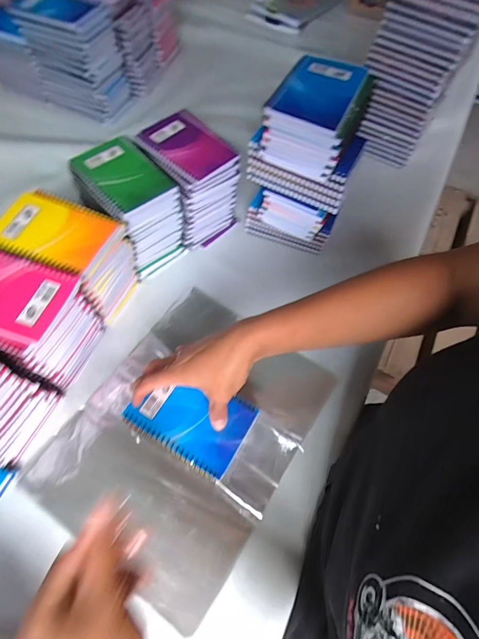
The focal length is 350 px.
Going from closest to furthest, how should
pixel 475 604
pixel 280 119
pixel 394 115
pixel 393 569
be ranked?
pixel 475 604 < pixel 393 569 < pixel 280 119 < pixel 394 115

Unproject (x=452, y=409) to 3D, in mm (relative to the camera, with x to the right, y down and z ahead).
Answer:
(137, 58, 223)

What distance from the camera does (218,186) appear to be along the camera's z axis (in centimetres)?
49.8

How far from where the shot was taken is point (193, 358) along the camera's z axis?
34.4 centimetres

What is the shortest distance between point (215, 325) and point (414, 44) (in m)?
0.53

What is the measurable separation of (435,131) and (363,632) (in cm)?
88.0

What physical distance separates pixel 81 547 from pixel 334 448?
295mm

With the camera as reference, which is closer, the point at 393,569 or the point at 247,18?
the point at 393,569

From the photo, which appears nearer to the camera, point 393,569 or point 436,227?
point 393,569

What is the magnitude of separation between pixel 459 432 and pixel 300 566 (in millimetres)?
267

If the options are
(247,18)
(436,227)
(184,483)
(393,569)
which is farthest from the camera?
(436,227)

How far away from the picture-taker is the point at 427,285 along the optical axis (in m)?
0.30

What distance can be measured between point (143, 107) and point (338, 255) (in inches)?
21.84

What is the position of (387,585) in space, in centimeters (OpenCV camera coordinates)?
(7.9, 14.3, 18.6)

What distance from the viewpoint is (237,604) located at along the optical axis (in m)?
0.36

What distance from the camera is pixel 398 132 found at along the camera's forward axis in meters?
0.63

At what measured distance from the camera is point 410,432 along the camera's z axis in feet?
0.79

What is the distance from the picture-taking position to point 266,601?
35.8 cm

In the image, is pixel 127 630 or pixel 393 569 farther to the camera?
pixel 127 630

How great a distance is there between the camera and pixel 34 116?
2.403 ft

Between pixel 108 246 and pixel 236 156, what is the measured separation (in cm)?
21.7

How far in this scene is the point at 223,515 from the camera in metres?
0.40

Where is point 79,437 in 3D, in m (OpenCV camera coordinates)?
(-0.198, 0.146, 0.428)
